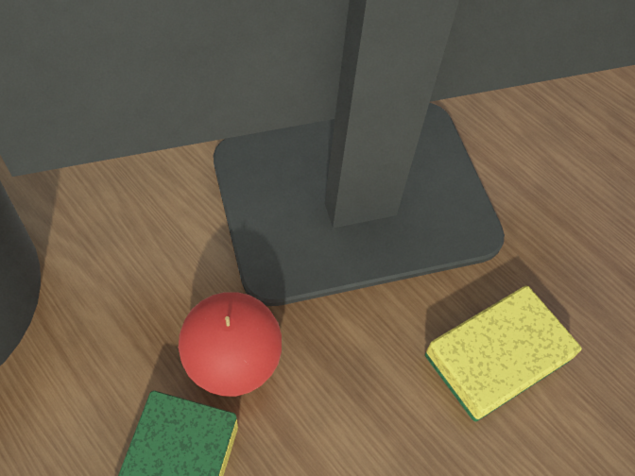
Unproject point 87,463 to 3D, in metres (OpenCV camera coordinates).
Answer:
(-0.159, 0.156, 0.474)

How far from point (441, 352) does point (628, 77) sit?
1.204 feet

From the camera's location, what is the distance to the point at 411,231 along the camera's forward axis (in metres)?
0.57

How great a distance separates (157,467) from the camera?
44.7cm

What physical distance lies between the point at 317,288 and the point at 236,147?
0.15 m

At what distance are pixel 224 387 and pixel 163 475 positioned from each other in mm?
68

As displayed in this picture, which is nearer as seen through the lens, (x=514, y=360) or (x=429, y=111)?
(x=514, y=360)

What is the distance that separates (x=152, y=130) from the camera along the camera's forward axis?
1.482 ft

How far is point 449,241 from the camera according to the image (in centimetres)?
57.1

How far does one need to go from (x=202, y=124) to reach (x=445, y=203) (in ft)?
0.76

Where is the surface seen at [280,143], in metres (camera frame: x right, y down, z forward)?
(-0.033, -0.084, 0.613)

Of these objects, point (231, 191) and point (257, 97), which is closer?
point (257, 97)

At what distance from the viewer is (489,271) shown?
57.1 centimetres

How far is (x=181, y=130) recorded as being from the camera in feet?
1.51

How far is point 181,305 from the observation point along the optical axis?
21.21 inches

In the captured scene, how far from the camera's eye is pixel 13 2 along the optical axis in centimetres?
34.3

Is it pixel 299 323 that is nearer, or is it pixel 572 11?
pixel 572 11
